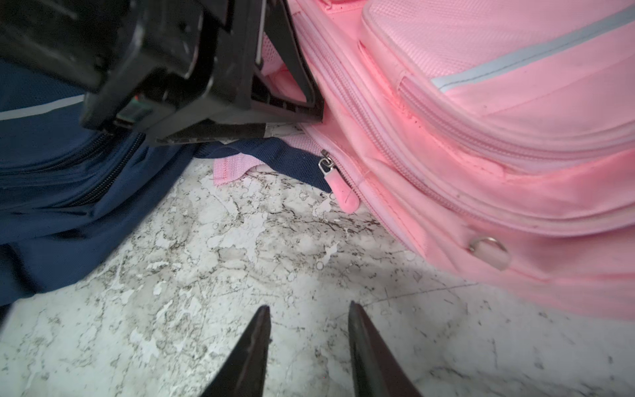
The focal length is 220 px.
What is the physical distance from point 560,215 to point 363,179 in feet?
0.256

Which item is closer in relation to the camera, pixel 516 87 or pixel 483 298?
pixel 516 87

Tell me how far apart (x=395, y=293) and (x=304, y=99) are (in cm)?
12.4

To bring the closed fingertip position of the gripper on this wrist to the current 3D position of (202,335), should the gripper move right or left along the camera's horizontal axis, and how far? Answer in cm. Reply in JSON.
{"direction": "left", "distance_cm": 7.0}

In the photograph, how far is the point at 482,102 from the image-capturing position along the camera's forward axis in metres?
0.099

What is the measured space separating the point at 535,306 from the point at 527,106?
0.318 ft

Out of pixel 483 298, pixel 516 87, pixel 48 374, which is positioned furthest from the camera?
pixel 48 374

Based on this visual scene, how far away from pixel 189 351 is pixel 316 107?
6.41 inches

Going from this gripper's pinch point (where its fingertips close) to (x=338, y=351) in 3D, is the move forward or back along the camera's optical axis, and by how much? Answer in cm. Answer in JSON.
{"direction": "forward", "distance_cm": 3.0}

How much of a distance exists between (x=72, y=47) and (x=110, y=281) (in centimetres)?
17.1

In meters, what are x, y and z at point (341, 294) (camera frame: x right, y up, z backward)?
(0.019, -0.057, -0.137)

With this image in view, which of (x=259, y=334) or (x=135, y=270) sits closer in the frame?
(x=259, y=334)

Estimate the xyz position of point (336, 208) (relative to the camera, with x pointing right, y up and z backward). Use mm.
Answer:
(18, -9, -161)

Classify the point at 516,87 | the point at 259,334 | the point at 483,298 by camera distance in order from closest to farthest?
the point at 259,334
the point at 516,87
the point at 483,298

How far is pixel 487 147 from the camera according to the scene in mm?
94

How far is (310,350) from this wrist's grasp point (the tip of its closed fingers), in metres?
0.046

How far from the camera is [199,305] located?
0.151 m

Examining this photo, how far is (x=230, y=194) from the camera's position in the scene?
184 mm

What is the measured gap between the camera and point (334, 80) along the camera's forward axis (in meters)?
0.124

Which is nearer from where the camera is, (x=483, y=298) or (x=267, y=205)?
(x=483, y=298)

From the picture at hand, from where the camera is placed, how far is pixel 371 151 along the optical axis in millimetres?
118

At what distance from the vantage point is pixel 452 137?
10.1 centimetres

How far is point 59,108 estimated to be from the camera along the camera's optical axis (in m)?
0.184

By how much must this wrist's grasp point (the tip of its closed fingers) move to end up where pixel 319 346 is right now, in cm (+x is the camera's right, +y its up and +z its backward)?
(0.4, -3.1, -3.3)

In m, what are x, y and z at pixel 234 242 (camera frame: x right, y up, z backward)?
(-0.057, -0.033, -0.165)

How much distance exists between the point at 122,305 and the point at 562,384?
0.261 meters

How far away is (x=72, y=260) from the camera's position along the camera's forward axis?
162mm
